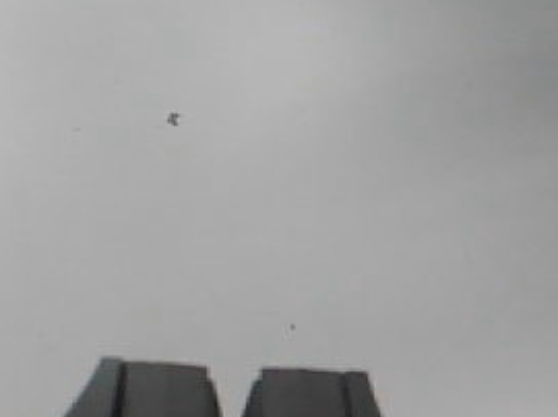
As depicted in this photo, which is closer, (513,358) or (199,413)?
(199,413)

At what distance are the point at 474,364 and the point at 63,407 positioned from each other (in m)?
0.47

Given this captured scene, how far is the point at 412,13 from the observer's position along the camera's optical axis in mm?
1578

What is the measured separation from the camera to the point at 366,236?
130.4cm

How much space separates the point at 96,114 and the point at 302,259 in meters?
0.36

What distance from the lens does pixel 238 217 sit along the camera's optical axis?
51.34 inches

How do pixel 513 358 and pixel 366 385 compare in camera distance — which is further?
pixel 513 358

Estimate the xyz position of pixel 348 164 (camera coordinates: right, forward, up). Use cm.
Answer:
(9.2, 137.9, 5.9)

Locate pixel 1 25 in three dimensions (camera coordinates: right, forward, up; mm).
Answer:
(-405, 1487, 267)

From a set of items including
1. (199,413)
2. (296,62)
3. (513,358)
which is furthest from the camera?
(296,62)

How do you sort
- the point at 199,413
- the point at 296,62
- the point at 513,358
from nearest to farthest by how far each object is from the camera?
the point at 199,413 < the point at 513,358 < the point at 296,62

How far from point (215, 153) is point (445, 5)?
0.47 meters

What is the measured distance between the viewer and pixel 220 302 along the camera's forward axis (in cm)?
121.9

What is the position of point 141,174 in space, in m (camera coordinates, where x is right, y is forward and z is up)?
(-0.178, 1.333, 0.044)

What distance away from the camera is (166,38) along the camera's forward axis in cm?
150.1

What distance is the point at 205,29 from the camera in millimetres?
1518

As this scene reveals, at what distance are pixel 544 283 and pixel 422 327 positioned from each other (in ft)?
0.56

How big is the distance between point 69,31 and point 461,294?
2.225ft

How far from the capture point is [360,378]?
109 mm

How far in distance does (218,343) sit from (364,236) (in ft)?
0.81

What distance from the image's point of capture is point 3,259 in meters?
1.23

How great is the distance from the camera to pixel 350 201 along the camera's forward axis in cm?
133.7
